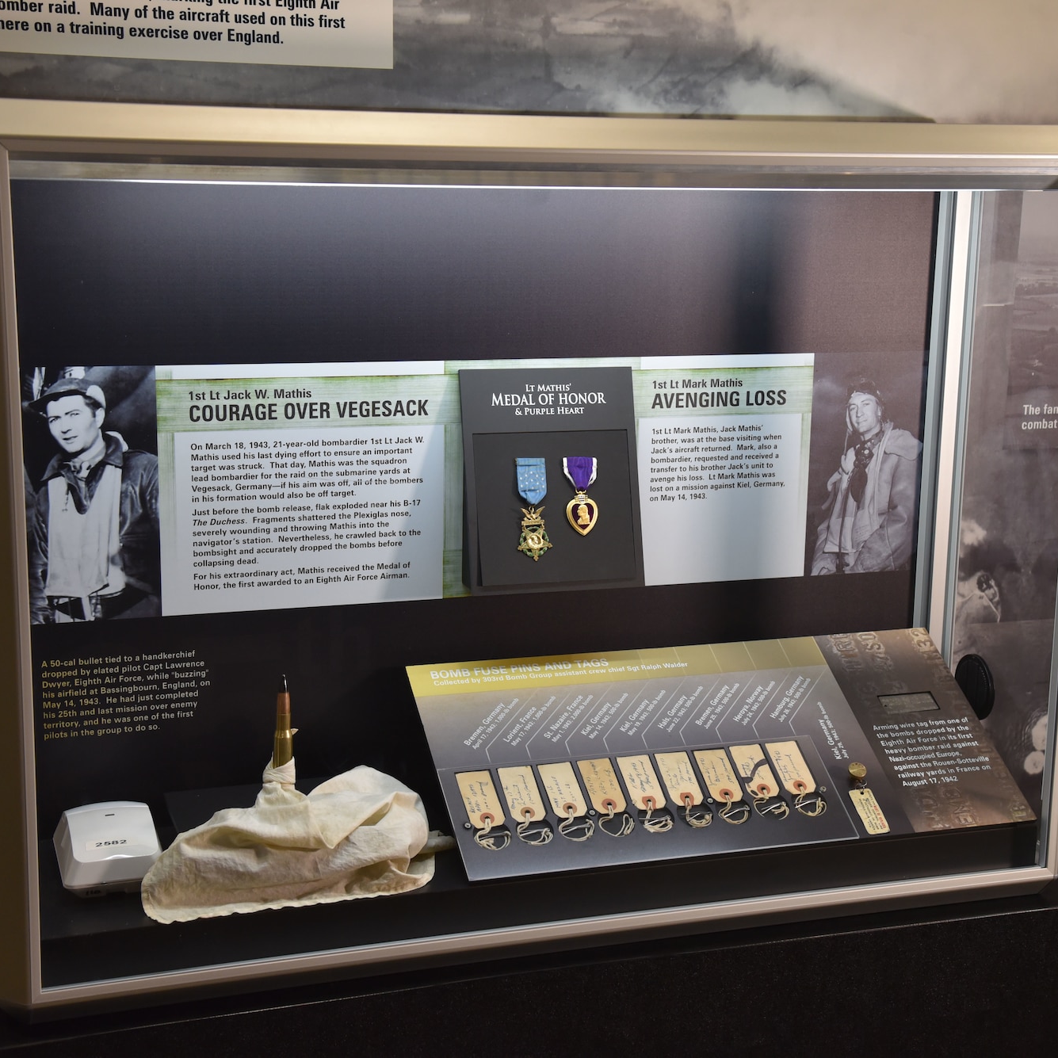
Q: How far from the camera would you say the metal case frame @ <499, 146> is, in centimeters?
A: 161.9 centimeters
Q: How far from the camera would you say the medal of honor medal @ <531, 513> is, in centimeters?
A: 188.2 centimeters
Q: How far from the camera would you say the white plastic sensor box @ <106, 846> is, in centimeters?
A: 170.7 centimeters
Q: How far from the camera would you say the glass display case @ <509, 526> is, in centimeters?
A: 188.0 centimeters
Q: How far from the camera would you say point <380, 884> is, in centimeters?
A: 168.3 centimeters
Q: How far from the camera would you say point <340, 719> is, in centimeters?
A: 191.0 centimeters
